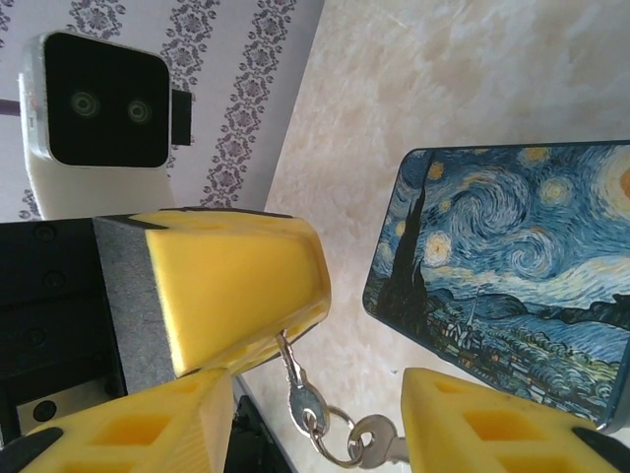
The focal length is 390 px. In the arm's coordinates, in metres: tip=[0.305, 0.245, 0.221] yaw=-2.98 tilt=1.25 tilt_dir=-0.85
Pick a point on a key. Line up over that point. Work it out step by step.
Key: at (307, 404)
Spot straight below the gripper: (596, 407)
Offset right in the picture ~ -0.010 m
Offset up in the picture ~ -0.002 m
Picture right, in the arm's axes = (cos(yaw), sin(yaw)) = (cos(-2.98), sin(-2.98)) = (-0.987, -0.161)
Picture up, in the arm's axes = (-sin(yaw), cos(yaw)) = (0.161, -0.987)
Move = offset right * picture right + offset up * picture up = -0.010 * (-0.987, -0.161) + (-0.002) * (0.161, -0.987) = (0.010, 0.004) m
Target = tip + move = (0.305, 0.245) + (0.010, 0.004) = (0.315, 0.249) m
Distance to move = sqrt(0.010**2 + 0.004**2) = 0.011 m
Lined up already (within 0.02 m)? 0.011 < 0.02, so yes
